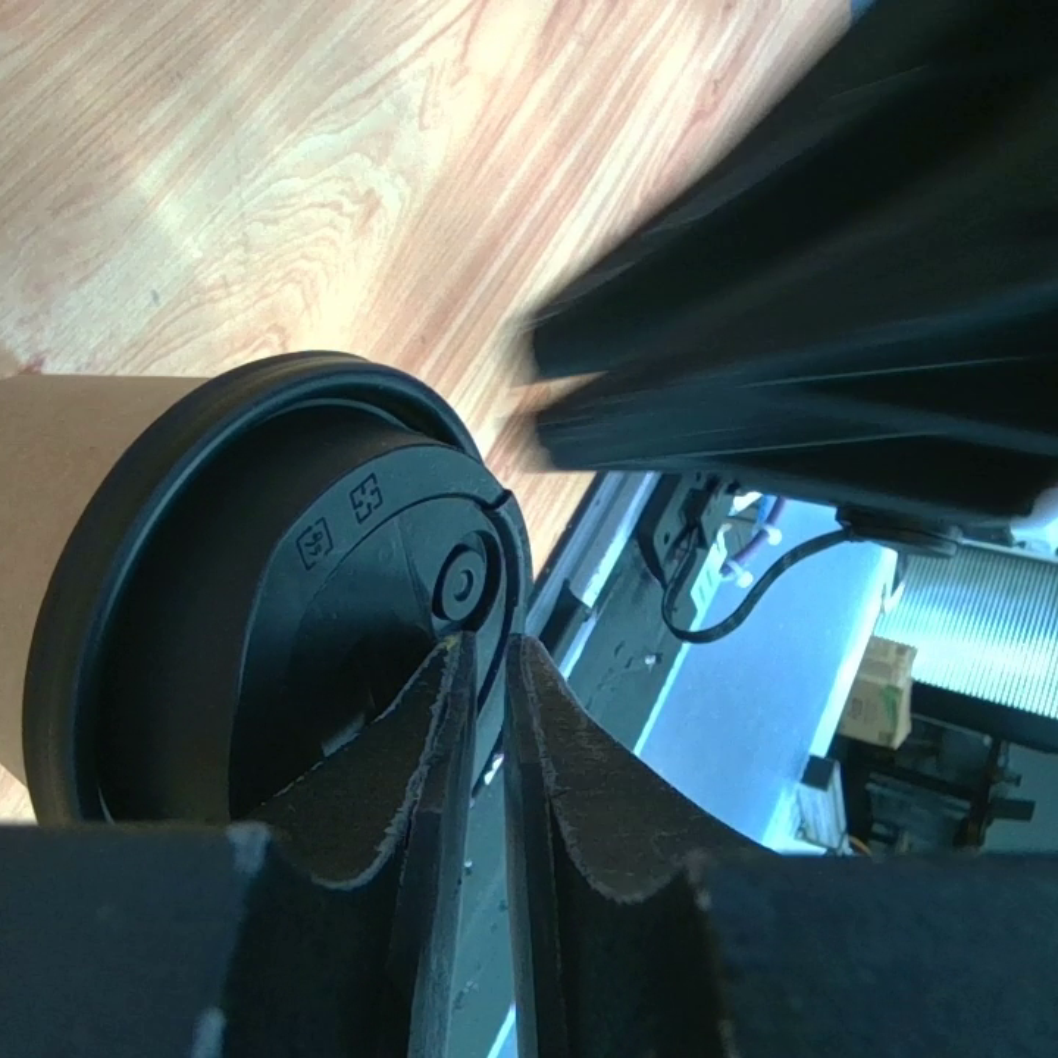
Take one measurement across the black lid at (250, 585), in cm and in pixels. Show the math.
Physical size ≈ 7.1 cm
Edges: (25, 694), (488, 472)
Size in pixels = √((488 - 25)² + (694 - 472)²) = 513 px
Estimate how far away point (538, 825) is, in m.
0.080
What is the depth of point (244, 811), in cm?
11.1
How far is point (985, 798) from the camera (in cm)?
402.9
